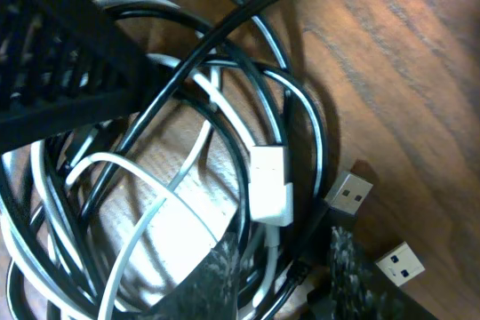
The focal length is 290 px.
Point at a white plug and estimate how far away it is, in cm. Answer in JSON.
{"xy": [401, 266], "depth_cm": 9.8}
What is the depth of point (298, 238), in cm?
10.2
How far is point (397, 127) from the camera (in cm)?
10.1
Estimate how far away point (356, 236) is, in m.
0.105
